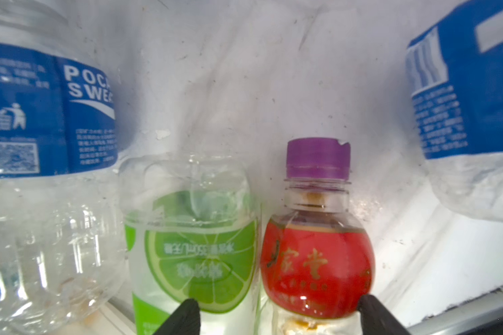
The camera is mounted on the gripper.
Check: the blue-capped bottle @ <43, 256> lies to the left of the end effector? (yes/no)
yes
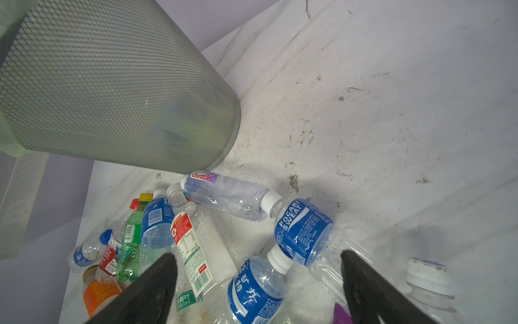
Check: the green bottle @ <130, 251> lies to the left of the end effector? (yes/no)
yes
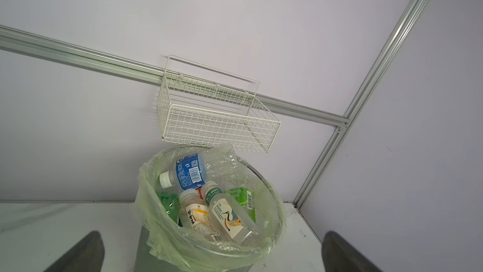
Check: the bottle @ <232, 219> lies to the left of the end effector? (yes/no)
no
